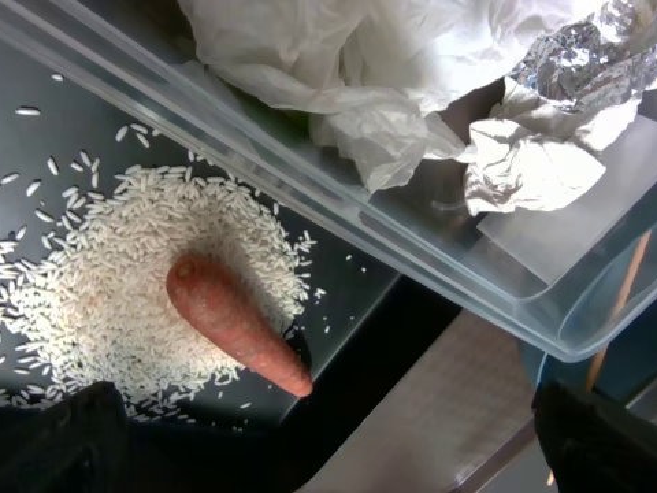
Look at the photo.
- How far from the camera would you say the carrot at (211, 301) is? Give it in cm. Leave out the unit.
= 18.1
- How far is the carrot laterally from where the fingertips are? Give it in cm.
= 4.6 to the left
